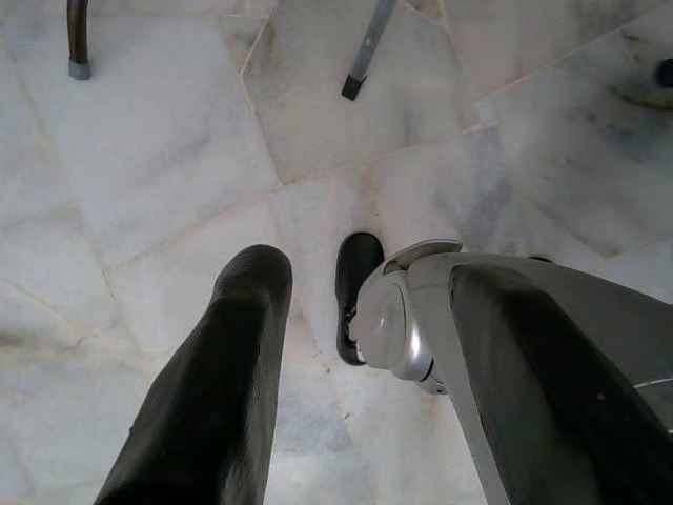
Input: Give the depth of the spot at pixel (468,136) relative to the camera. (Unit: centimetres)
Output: roughly 63.6 cm
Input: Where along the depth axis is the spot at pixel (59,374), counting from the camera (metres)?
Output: roughly 0.634 m
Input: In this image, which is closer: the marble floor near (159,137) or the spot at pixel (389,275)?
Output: the spot at pixel (389,275)
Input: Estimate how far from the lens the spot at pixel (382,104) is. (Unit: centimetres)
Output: roughly 62.5 cm
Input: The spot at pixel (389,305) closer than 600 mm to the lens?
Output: yes
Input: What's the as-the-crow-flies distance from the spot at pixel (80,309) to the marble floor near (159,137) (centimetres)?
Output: roughly 28.1 cm
